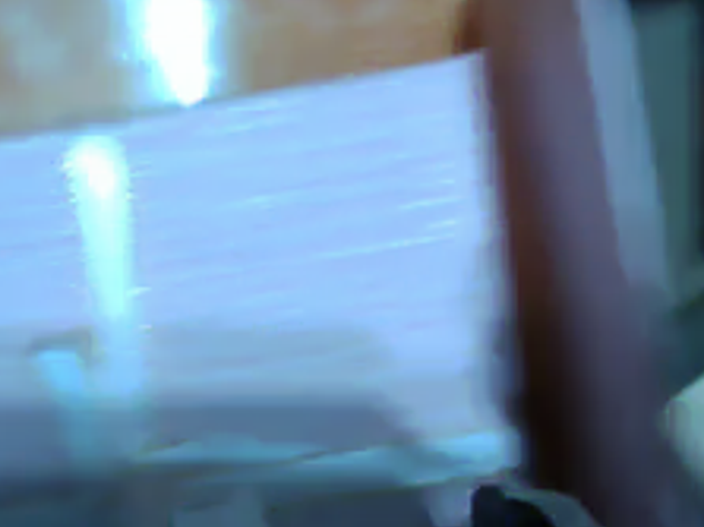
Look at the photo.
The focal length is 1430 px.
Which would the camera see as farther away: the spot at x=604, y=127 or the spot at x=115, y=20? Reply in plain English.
The spot at x=115, y=20 is the farther one.

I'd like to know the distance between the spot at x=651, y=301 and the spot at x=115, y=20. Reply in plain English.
They're about 12.9cm apart.

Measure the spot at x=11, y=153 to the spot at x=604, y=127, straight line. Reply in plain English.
Just about 11.1cm.

